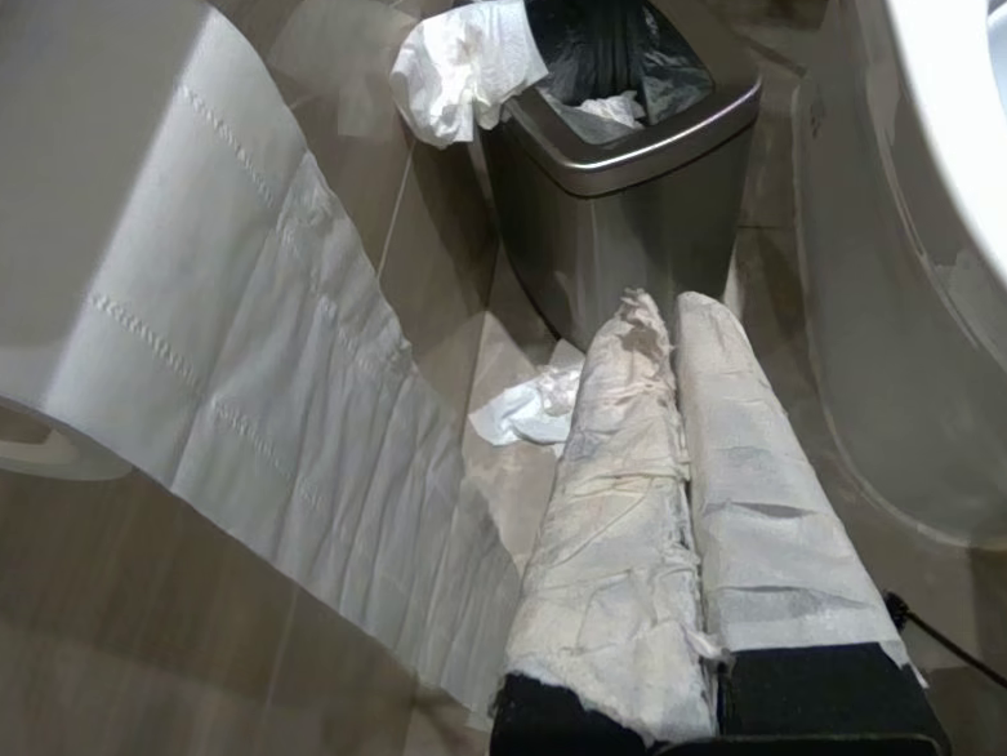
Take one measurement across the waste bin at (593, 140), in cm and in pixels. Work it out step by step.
Actual size ≈ 22.4 cm
Opposite edges: (489, 175), (760, 85)
Apparent size = √((760 − 489)² + (175 − 85)²) = 286 px
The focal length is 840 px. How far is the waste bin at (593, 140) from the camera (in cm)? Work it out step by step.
Depth = focal length × actual size ÷ apparent size = 840 × 22.4 ÷ 286 = 65.8 cm
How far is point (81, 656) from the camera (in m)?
0.292
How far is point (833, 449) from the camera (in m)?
0.771
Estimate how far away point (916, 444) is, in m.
0.614
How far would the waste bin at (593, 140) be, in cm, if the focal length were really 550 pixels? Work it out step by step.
Depth = focal length × actual size ÷ apparent size = 550 × 22.4 ÷ 286 = 43.1 cm
